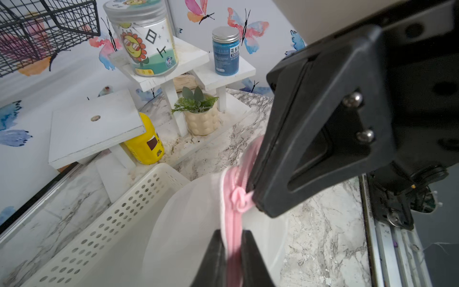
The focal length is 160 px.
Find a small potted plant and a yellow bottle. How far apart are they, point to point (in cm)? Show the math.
Small potted plant: pixel (196, 105), depth ≈ 42.6 cm
Yellow bottle: pixel (145, 146), depth ≈ 37.6 cm
Difference in the image plane ≈ 15.0 cm
Depth difference = 42.6 - 37.6 = 5.0 cm
Straight-line distance = √(difference in the image plane² + depth difference²) = √(15.0² + 5.0²) = 15.8 cm
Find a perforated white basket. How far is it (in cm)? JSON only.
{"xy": [66, 269], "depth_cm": 26.1}
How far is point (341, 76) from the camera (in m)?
0.061
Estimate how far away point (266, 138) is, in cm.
7.8
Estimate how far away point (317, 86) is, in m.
0.065
